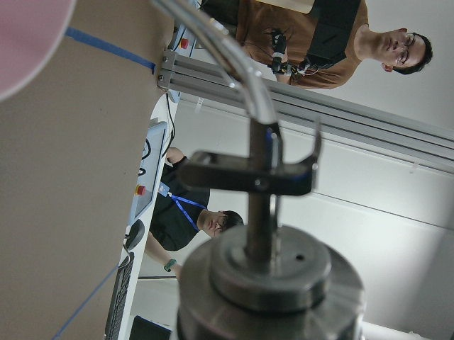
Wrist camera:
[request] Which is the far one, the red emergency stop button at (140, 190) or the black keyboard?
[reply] The black keyboard is further away.
